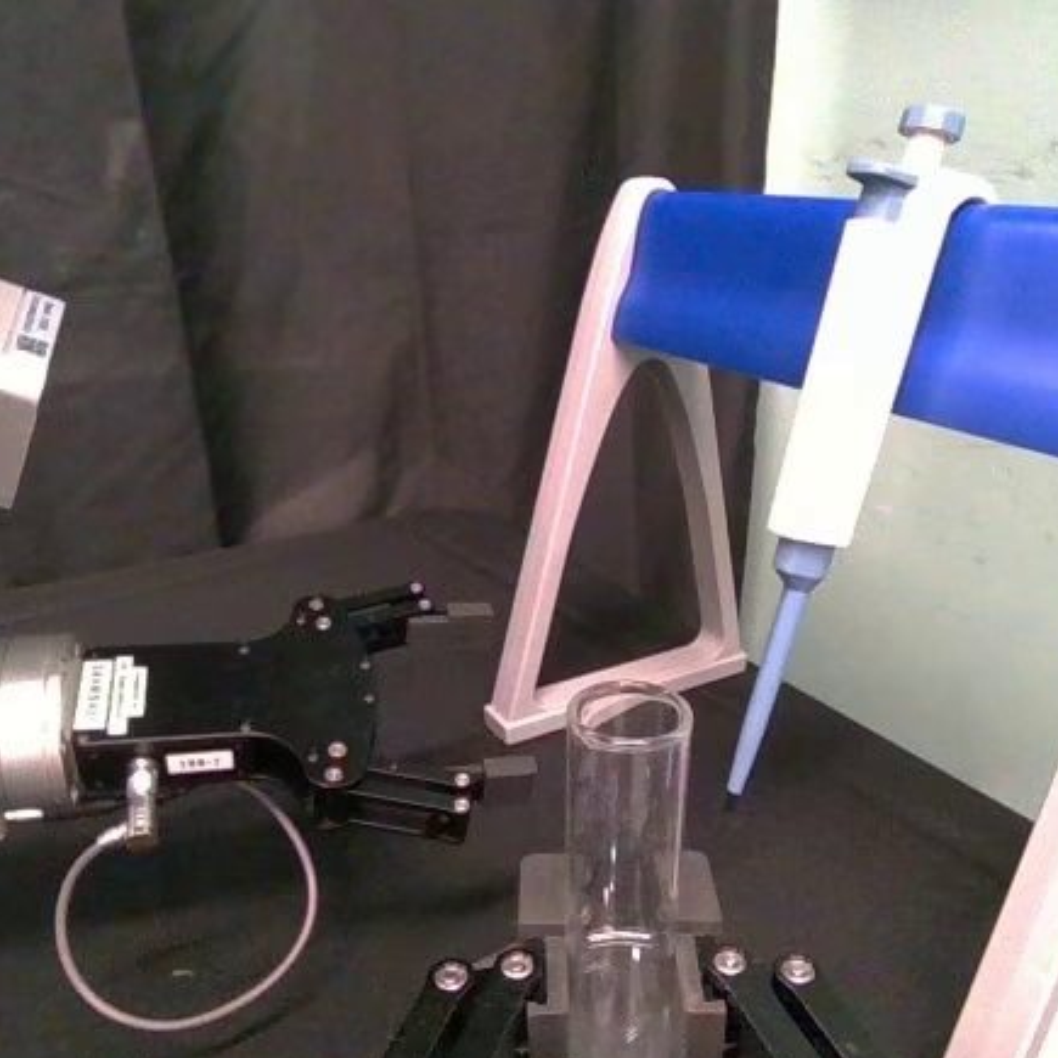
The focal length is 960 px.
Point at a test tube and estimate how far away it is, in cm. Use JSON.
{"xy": [648, 825], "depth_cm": 14.1}
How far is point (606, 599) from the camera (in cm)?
67.2
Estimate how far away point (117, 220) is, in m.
0.616
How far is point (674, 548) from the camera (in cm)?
94.1
